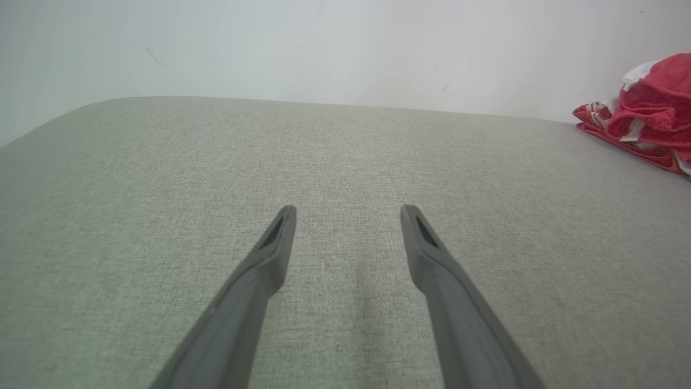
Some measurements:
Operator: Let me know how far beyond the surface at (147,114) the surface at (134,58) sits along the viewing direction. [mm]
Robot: 161 mm more distance.
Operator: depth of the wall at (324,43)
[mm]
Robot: It's roughly 466 mm from the lens.
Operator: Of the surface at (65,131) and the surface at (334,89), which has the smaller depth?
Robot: It looks like the surface at (65,131) is nearer.
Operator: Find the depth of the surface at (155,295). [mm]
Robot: Estimated at 131 mm.
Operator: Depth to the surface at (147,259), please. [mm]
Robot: I'd estimate 145 mm.
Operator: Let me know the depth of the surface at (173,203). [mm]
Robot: About 177 mm from the camera.
